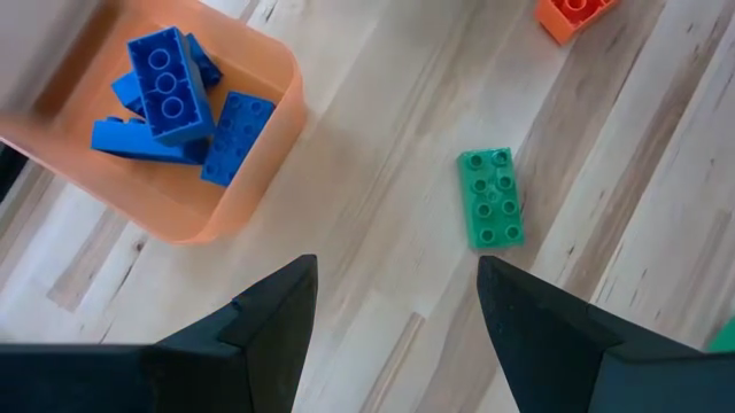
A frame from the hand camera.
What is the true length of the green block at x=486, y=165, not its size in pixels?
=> Around 62 mm
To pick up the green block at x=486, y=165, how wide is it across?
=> Around 33 mm
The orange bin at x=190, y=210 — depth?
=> Around 266 mm
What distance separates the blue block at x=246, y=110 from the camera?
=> Around 249 mm
